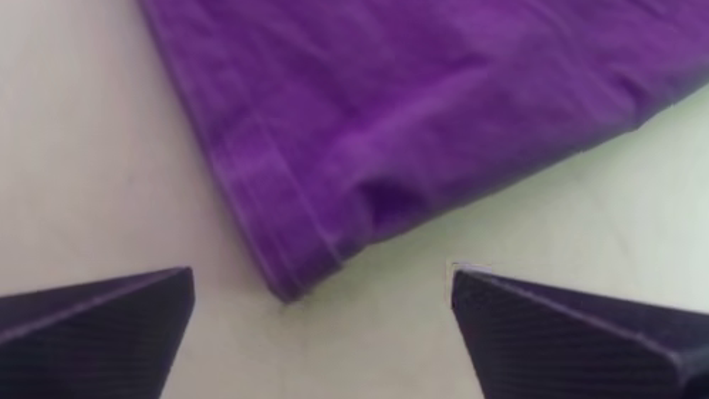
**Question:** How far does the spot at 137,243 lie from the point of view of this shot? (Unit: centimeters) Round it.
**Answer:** The spot at 137,243 sits about 15 cm away.

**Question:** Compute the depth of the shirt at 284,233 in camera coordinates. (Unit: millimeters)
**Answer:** I'd estimate 144 mm.

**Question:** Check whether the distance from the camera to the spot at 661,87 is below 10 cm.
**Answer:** No

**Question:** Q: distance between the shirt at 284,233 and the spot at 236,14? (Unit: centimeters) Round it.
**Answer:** It's about 8 cm.

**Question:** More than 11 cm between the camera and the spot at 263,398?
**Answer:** Yes

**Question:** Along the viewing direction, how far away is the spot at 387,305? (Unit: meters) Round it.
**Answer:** Its depth is about 0.16 m.

